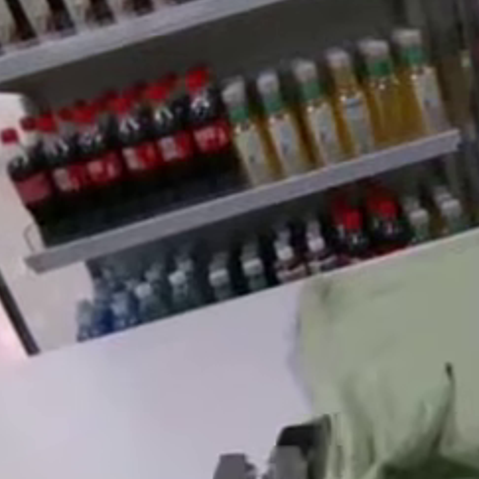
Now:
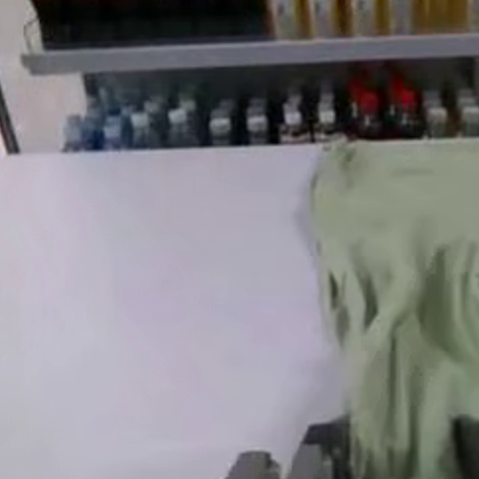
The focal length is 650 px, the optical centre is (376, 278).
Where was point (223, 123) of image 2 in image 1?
[221, 274]
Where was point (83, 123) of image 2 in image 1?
[92, 305]
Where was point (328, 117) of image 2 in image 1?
[317, 244]
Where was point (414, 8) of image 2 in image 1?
[373, 127]
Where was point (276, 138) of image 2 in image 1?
[274, 276]
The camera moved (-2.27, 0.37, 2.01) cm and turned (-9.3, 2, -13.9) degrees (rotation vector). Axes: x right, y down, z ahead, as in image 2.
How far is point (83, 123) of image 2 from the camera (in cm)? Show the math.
In image 1: (92, 305)
Lens distortion: small
Corrected for the turn = (92, 305) rotated by (9.3, -2, 13.9) degrees = (75, 125)
Disparity in x = 75 - 83 = -8 px, too small to triangulate
Estimated depth ≈ 130.1 cm
